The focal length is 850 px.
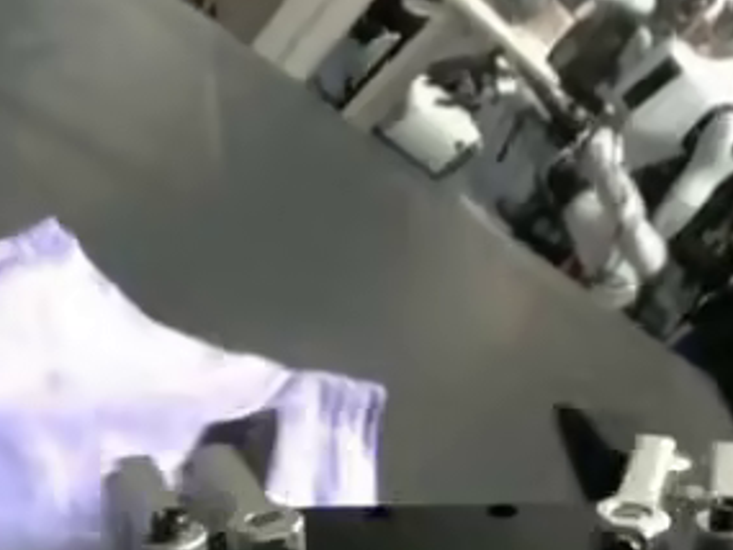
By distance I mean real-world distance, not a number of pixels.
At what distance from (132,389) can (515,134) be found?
430.8cm

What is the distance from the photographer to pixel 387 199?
58.6cm

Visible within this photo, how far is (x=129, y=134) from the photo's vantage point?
1.334 feet

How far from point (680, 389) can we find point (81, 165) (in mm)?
638

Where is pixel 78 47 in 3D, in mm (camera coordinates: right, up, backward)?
(-144, 114, -421)

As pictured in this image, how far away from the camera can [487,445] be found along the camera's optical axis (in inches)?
18.61

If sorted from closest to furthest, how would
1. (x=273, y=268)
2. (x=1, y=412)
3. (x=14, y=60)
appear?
(x=1, y=412)
(x=14, y=60)
(x=273, y=268)

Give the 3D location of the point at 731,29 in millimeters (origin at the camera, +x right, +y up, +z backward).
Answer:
(878, 589, -1967)

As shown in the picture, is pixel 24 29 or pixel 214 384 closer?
pixel 214 384

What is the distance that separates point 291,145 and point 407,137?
8.178ft

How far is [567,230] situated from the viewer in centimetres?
220.7

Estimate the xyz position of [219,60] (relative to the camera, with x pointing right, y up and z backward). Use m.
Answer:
(-0.092, 0.135, -0.527)

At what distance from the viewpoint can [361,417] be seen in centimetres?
32.4

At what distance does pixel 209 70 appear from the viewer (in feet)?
1.675

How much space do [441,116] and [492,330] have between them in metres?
2.497

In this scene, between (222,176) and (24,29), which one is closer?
(24,29)

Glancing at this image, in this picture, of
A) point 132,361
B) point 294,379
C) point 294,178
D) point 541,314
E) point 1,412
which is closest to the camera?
point 1,412

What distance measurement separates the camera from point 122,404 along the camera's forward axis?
0.250 m

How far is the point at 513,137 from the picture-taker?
433.2 cm

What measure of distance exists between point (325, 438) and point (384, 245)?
0.792 ft

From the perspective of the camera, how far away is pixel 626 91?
209.2 centimetres

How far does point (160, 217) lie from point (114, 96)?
0.076 metres

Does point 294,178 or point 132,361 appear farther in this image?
point 294,178
